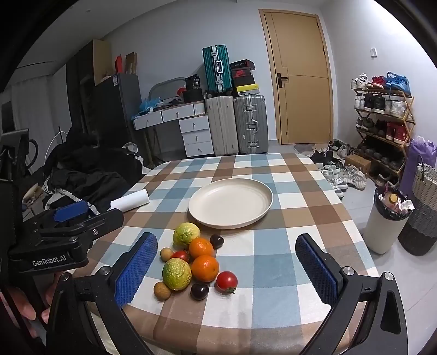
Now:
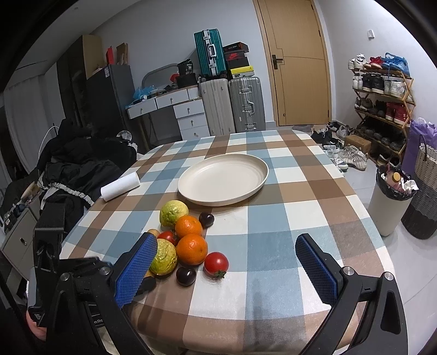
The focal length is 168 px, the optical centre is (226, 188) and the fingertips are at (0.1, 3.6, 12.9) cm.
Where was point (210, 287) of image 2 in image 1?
[220, 301]
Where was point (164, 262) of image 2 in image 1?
[181, 279]
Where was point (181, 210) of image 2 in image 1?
[194, 232]
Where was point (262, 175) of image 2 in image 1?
[266, 201]
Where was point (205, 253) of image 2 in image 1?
[217, 271]
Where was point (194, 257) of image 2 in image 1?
[207, 275]
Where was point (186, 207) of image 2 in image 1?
[198, 229]
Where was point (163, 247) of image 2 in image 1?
[180, 266]
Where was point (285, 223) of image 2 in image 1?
[287, 246]
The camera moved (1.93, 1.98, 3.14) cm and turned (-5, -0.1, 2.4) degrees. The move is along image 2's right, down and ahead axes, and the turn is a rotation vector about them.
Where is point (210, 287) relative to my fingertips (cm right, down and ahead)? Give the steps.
In image 1: (220, 301)
Lens distortion: too large to triangulate
Estimated depth ≈ 18.4 cm
Right of the camera ≈ -2.1 cm
Down from the camera ≈ 12.4 cm
From the fingertips = (right, down, depth) - fingertips = (-2.1, 12.4, 18.4) - (0.1, 3.6, 12.9) = (-2.2, 8.8, 5.5) cm
Between the fingers? no
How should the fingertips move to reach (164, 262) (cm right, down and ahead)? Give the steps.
In image 1: (181, 279)
Lens distortion: large, but it has little effect on this depth
Without the rotation = (181, 279) rotated by (5, 0.1, -2.4) degrees = (187, 263)
Parallax in x = 187 - 164 = 23 px
Pixels from centre = 187 - 226 = -39 px
Depth = (focal length × move right - pixels from centre × move ahead) / parallax = (168 × 1.93 - (-39) × 3.14) / 23 = (324.24 - (-122.46)) / 23 = 446.7 / 23 = 19.4 cm
Right of the camera ≈ -8.1 cm
Down from the camera ≈ 9.7 cm
From the fingertips = (right, down, depth) - fingertips = (-8.1, 9.7, 19.4) - (0.1, 3.6, 12.9) = (-8.2, 6.1, 6.5) cm
Between the fingers? no
